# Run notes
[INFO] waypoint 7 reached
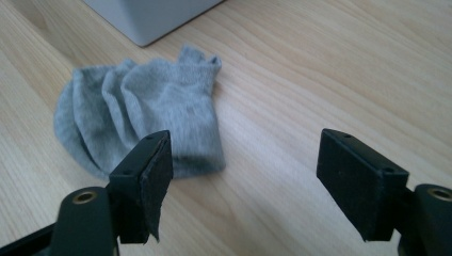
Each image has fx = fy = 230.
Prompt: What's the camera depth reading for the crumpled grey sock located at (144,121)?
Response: The distance between the camera and the crumpled grey sock located at (144,121) comes out to 130 millimetres.

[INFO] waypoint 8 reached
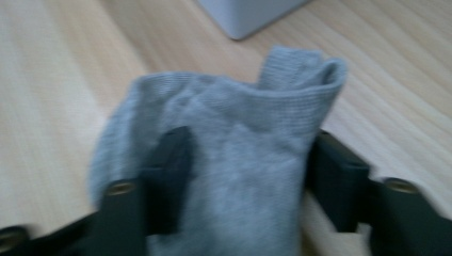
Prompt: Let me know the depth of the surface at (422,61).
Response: The surface at (422,61) sits 122 millimetres from the camera.

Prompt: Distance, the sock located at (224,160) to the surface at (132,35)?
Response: The estimated distance from the surface at (132,35) to the sock located at (224,160) is 105 millimetres.

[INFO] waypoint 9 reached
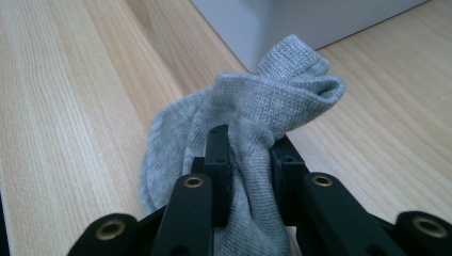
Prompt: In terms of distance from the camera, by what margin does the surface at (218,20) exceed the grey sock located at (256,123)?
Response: Depth-wise, the surface at (218,20) exceeds the grey sock located at (256,123) by 93 millimetres.

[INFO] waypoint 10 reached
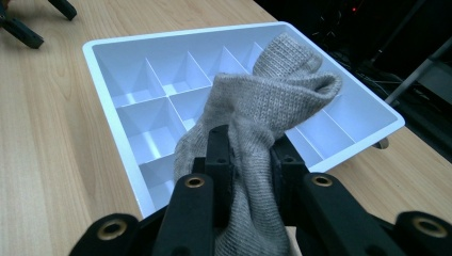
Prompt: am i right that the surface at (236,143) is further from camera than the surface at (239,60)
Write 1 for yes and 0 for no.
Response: 0

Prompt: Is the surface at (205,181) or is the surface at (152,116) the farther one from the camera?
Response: Of the two, the surface at (205,181) and the surface at (152,116), the farther is the surface at (152,116).

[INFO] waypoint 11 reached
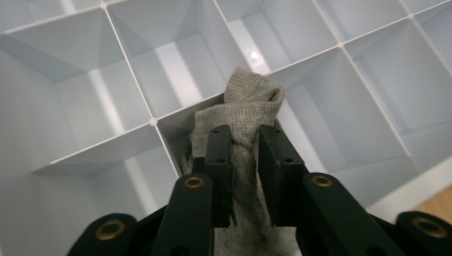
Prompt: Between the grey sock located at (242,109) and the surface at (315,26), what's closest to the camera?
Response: Of the grey sock located at (242,109) and the surface at (315,26), the lower depth value goes to the grey sock located at (242,109).

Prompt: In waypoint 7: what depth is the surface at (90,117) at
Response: The image puts the surface at (90,117) at a depth of 128 millimetres.

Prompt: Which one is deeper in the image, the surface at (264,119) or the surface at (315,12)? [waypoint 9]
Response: Comparing how far the surface at (315,12) and the surface at (264,119) are from the camera, the farther is the surface at (315,12).

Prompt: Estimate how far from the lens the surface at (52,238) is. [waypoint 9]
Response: The surface at (52,238) has a depth from the camera of 117 millimetres.

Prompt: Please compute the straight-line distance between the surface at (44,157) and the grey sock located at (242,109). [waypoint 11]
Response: The surface at (44,157) and the grey sock located at (242,109) are 105 millimetres apart.

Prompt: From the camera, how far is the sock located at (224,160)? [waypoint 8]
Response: Measured from the camera, the sock located at (224,160) is 92 millimetres away.

